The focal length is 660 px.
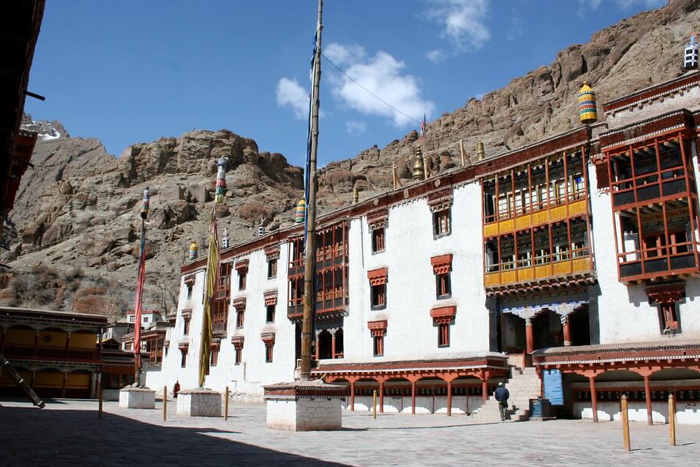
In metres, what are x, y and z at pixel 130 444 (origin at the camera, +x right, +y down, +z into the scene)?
(-4.64, 4.45, 13.91)

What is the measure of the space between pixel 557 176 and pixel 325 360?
697 inches

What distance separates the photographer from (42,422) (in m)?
21.0

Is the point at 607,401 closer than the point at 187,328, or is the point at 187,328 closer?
the point at 607,401

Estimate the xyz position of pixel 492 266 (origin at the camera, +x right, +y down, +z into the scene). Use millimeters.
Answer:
(7321, 1701, 34154)

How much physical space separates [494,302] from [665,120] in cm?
1193

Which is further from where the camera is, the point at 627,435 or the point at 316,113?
the point at 316,113

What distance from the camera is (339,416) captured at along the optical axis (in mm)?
19126

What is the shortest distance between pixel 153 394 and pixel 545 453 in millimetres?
23486

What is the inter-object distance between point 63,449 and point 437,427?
1402cm

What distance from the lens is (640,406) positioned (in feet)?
84.8

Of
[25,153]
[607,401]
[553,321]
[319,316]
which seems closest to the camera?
[25,153]

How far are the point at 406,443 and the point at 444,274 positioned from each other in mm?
21804

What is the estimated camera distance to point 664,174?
28.3 metres

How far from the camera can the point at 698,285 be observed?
26.5 meters

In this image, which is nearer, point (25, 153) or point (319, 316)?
point (25, 153)

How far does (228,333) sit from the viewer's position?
55218 mm

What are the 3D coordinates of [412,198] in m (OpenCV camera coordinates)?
(3.75, -2.09, 39.89)

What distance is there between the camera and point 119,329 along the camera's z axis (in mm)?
73678

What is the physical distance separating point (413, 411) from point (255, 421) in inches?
471

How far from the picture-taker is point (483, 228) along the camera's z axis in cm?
3495

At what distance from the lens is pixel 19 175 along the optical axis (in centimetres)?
1968

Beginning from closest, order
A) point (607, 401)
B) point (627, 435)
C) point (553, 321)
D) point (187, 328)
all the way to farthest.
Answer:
point (627, 435) → point (607, 401) → point (553, 321) → point (187, 328)
